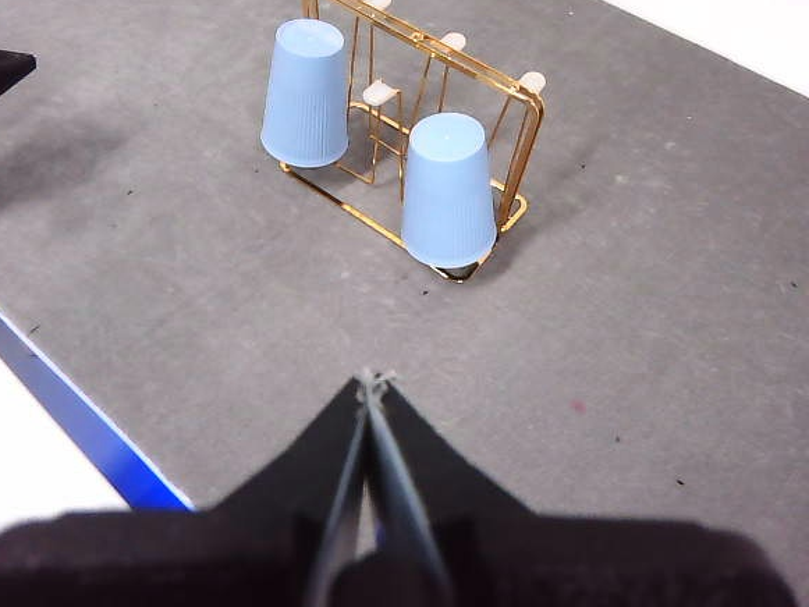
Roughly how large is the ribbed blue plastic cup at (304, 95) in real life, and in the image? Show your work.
True span ≈ 11.9 cm
Opposite edges: (304, 18), (304, 166)
Span in the image = 166 - 18 = 148 px
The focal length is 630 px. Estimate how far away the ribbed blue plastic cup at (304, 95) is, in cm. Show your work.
Distance = focal length × true span / span in the image = 630 × 11.9 / 148 = 50.7 cm
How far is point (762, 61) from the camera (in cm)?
74.5
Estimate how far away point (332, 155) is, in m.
0.551
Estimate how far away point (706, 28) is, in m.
0.762
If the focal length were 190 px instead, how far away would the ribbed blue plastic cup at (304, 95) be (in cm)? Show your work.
Distance = focal length × true span / span in the image = 190 × 11.9 / 148 = 15.3 cm
